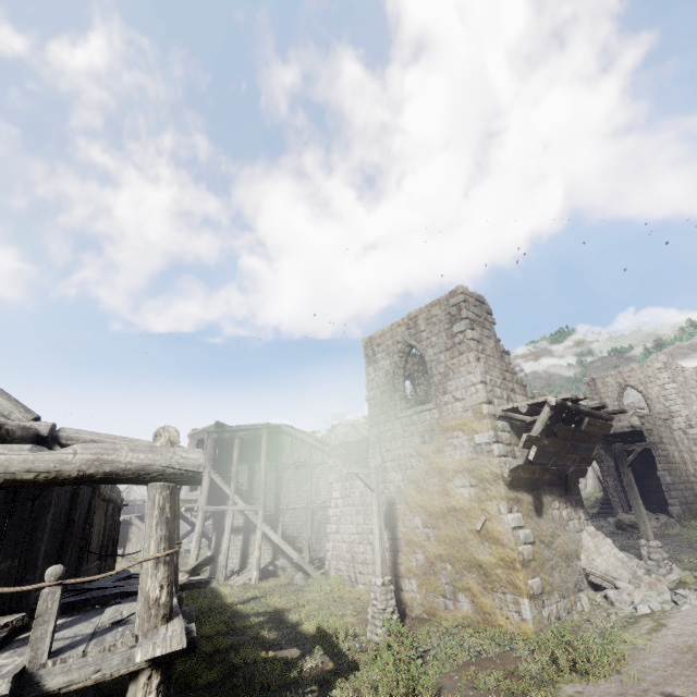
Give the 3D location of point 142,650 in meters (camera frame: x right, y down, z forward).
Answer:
(-2.25, 3.29, 3.80)

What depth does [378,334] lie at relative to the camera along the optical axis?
56.3 ft

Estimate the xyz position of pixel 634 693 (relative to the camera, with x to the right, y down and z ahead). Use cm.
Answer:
(539, 649, 657)

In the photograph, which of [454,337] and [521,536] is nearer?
[521,536]

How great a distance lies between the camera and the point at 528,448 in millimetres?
10758

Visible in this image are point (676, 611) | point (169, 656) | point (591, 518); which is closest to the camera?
point (169, 656)

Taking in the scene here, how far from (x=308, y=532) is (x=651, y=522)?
20.7 m

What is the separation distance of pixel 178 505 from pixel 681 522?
90.6ft

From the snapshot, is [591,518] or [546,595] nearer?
[546,595]

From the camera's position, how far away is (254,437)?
84.5 ft

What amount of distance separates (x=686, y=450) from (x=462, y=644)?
2611 cm

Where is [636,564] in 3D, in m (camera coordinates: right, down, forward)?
(10.64, 7.99, 12.88)

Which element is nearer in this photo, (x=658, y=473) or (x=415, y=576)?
(x=415, y=576)

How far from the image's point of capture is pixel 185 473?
5469 millimetres

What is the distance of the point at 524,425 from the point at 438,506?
14.6ft

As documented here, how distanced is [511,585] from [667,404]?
1001 inches

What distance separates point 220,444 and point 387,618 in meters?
23.7

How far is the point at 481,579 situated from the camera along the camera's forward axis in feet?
35.0

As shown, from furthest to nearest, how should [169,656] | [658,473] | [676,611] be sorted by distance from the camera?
[658,473] > [676,611] > [169,656]

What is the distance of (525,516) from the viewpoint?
11.0 m

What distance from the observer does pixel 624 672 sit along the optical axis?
7.25m

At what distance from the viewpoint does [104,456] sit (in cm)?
506

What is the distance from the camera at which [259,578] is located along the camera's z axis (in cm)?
2317
